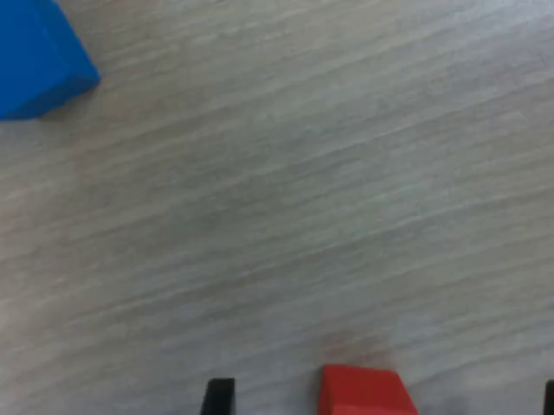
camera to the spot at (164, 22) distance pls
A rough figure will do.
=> approximately 0.16 m
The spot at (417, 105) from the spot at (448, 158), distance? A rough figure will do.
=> approximately 0.02 m
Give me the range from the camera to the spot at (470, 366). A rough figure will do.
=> approximately 0.18 m
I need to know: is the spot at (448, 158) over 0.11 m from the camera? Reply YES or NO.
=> YES
